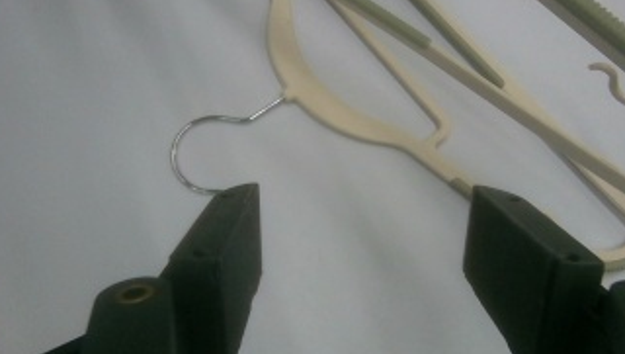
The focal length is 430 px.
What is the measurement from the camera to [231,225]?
8.4 cm

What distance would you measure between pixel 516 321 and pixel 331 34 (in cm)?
23.6

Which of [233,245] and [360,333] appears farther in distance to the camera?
[360,333]

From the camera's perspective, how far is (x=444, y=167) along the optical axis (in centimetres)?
25.2

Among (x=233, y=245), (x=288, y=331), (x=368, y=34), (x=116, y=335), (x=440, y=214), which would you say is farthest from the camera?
(x=368, y=34)

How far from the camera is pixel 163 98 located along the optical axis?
250 mm

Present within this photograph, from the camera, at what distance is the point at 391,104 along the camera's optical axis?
26.7 cm

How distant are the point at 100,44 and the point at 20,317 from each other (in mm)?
157

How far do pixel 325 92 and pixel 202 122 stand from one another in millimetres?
75

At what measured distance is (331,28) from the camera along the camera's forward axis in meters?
0.281

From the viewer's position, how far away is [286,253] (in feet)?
0.746

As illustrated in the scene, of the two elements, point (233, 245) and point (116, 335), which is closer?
point (116, 335)

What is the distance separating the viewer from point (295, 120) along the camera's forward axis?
255mm

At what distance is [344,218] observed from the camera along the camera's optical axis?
238 mm

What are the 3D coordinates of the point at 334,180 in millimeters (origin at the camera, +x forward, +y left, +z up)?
(245, -13, -2)

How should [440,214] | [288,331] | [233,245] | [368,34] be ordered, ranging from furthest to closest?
[368,34] → [440,214] → [288,331] → [233,245]

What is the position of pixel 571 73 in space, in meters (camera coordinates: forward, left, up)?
(0.292, -0.182, 0.073)

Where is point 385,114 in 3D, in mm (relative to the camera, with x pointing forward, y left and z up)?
(264, -46, 39)

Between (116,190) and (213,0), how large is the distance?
0.137 m

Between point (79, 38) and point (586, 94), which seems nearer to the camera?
point (79, 38)

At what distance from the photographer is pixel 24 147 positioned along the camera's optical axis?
23.2cm

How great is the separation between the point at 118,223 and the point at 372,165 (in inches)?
5.63

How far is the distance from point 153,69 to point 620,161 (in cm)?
30.4
